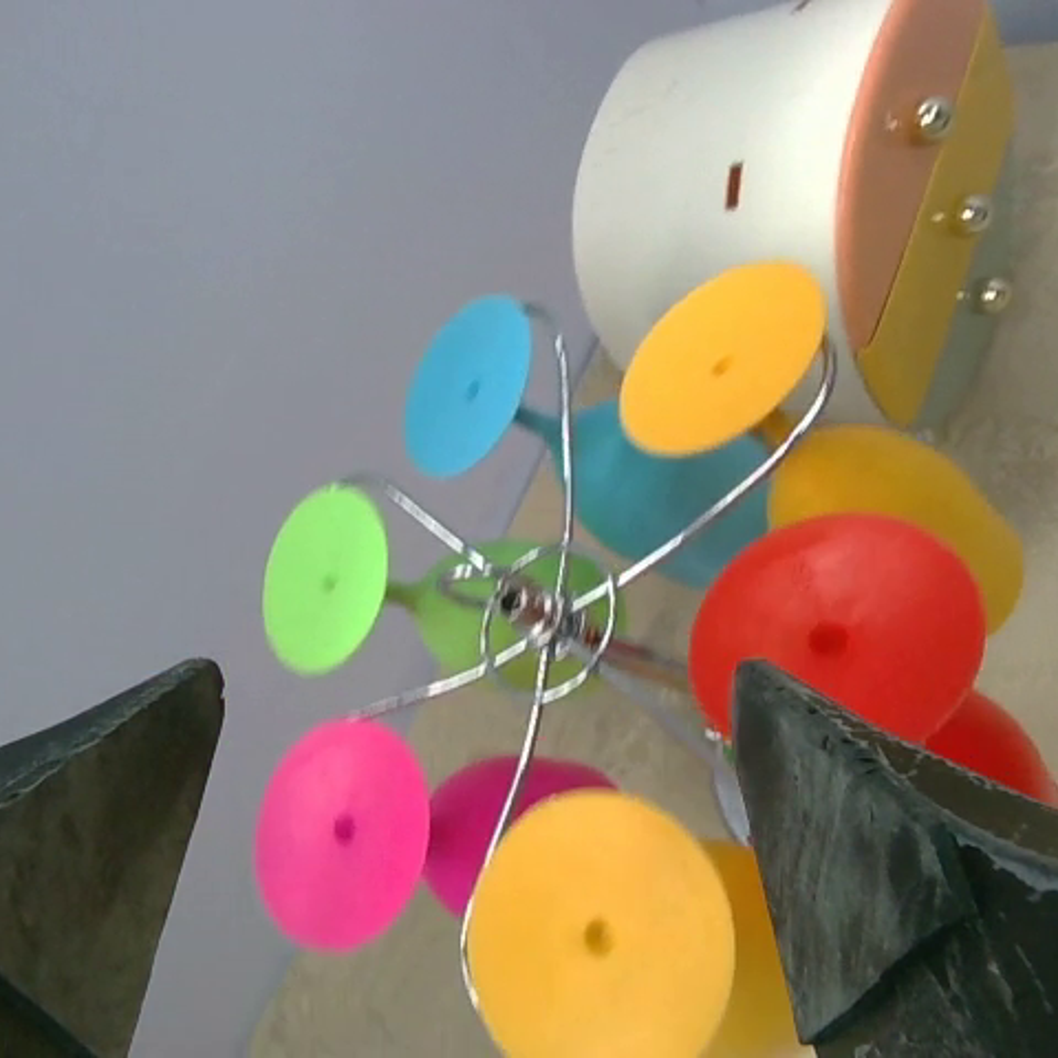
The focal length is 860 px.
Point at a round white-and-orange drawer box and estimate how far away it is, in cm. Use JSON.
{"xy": [823, 133], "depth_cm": 39.6}
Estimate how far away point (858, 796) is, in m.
0.10
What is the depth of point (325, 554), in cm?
34.7
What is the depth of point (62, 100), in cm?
47.1
